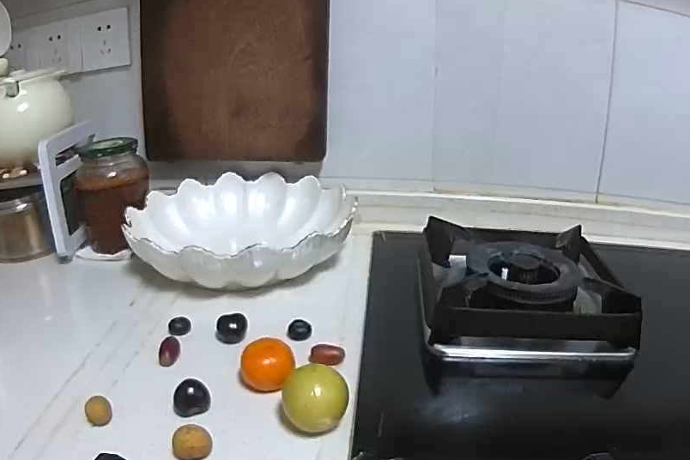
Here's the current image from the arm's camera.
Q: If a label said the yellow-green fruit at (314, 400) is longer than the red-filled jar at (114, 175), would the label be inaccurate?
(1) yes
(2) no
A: (1) yes
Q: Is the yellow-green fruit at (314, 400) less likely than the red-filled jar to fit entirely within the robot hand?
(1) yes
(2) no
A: (2) no
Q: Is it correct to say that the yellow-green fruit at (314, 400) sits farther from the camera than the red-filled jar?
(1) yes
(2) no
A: (2) no
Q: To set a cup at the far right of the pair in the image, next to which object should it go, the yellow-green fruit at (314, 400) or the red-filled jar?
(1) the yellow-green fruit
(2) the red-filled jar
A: (1) the yellow-green fruit
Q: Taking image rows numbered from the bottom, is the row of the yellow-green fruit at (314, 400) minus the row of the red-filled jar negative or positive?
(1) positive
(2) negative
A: (2) negative
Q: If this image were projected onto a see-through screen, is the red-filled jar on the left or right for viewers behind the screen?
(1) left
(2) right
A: (2) right
